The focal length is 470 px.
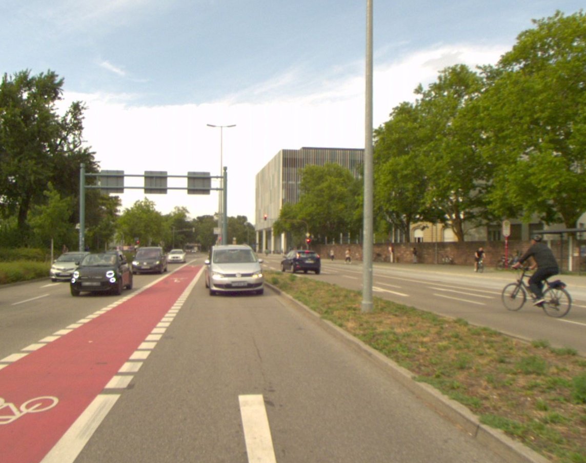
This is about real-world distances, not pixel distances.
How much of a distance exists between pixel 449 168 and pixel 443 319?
2871 cm

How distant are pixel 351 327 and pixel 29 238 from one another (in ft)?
126

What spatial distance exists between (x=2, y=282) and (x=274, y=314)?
13.6 meters

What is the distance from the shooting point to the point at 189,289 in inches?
725

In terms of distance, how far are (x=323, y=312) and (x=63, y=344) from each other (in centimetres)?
606

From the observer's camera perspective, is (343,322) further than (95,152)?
No

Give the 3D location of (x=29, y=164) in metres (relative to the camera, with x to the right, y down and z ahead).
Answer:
(-23.17, -5.85, 38.14)

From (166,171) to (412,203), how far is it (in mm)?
25712

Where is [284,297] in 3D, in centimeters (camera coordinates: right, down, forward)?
(-37, 210, 1487)

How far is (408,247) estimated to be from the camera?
52.8 m

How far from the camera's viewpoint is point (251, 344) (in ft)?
26.7

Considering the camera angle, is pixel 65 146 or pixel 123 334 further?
pixel 65 146

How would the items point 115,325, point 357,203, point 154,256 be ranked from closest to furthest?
point 115,325 < point 154,256 < point 357,203

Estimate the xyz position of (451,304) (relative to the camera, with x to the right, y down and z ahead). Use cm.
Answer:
(468, 225, 1501)

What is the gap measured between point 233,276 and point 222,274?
2.85 feet

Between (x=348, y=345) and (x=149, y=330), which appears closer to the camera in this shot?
(x=348, y=345)

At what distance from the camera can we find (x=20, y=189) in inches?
1613

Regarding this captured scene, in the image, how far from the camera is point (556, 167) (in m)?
32.8

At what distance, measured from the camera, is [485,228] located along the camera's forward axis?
55.0 meters

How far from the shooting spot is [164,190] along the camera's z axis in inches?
1369

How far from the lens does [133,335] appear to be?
8.82 m

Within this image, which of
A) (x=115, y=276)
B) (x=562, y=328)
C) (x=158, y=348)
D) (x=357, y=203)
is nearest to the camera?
(x=158, y=348)

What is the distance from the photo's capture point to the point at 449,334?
8702mm
